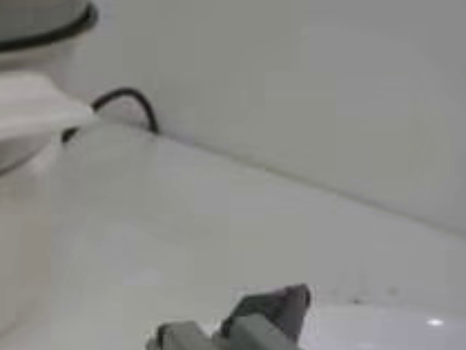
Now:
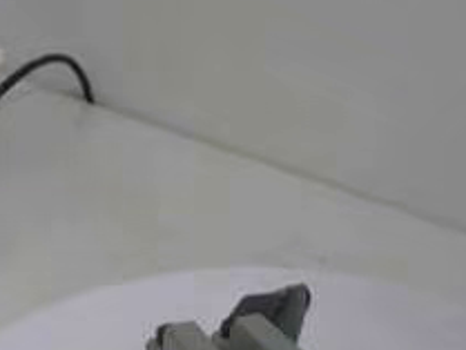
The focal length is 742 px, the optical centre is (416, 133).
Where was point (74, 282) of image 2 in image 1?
[155, 323]
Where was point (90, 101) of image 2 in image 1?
[155, 132]
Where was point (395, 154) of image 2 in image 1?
[458, 183]
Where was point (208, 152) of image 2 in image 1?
[272, 182]
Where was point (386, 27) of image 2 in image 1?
[448, 56]
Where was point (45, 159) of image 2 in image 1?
[119, 195]
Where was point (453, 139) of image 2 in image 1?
out of view
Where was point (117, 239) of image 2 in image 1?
[192, 277]
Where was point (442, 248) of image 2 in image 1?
out of view
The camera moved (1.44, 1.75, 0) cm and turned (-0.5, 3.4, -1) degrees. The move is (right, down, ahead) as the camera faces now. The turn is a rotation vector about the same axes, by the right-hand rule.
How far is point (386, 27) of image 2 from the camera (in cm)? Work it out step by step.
Match in image 1: (448, 56)
Lens distortion: small
Corrected for the turn = (448, 56) rotated by (0.5, -3.4, 1) degrees = (405, 50)
Shift in y = 50 - 27 = 23 px
Pixels from centre = 50 - 133 = -83 px
Depth = (focal length × move down - pixels from centre × move ahead) / shift = (742 × 1.75 - (-83) × 0) / 23 = (1298.5 - 0) / 23 = 1298.5 / 23 = 56.5 cm
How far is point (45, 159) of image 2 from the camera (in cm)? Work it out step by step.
Match in image 1: (119, 195)
Lens distortion: small
Corrected for the turn = (119, 195) rotated by (0.5, -3.4, 1) degrees = (66, 184)
Shift in y = 184 - 159 = 25 px
Pixels from centre = 184 - 133 = 51 px
Depth = (focal length × move down - pixels from centre × move ahead) / shift = (742 × 1.75 - 51 × 0) / 25 = (1298.5 - 0) / 25 = 1298.5 / 25 = 51.9 cm
